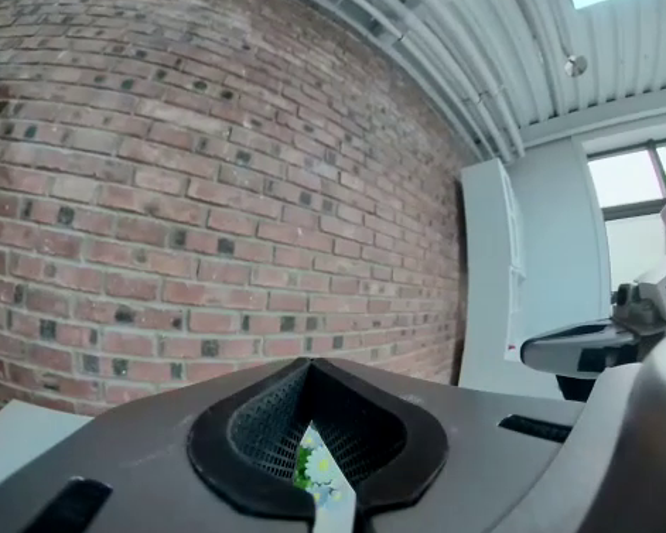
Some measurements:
Prompt: So how far away from us is point [504, 245] in this picture? No need to be exact.
Response: 1057 millimetres.

Prompt: Could you figure out which of point [320, 330] and point [161, 156] is farther away?
Response: Point [320, 330].

Prompt: For point [236, 137] and point [358, 153], whose distance to the camera is larger?
Response: Point [358, 153].

Prompt: which one is more distant point [262, 195] or point [349, 236]
Response: Point [349, 236].

